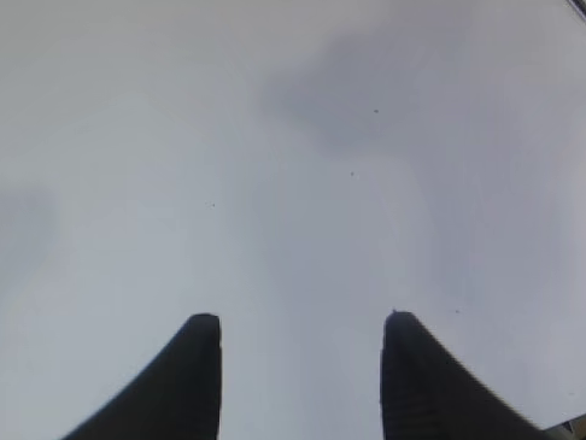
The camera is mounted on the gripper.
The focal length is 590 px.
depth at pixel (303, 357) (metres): 0.332
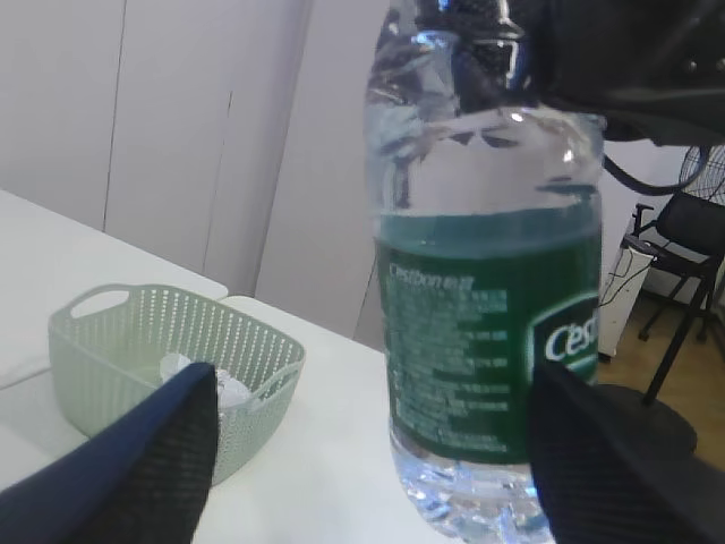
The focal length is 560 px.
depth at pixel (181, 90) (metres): 1.407
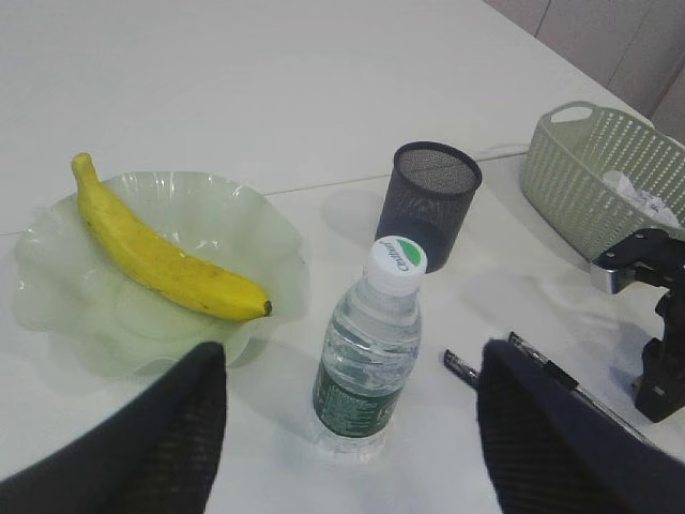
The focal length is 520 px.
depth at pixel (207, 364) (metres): 0.105
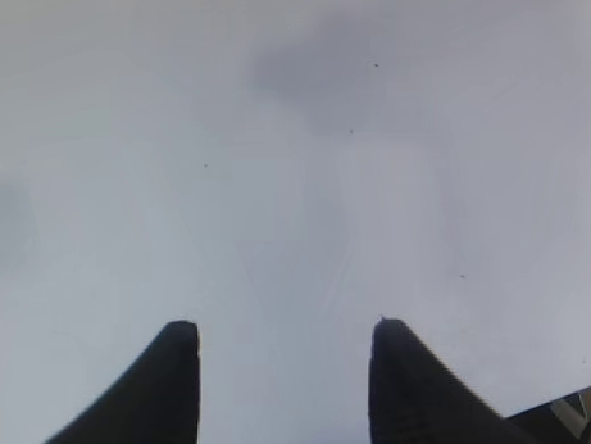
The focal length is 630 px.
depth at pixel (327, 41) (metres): 0.346
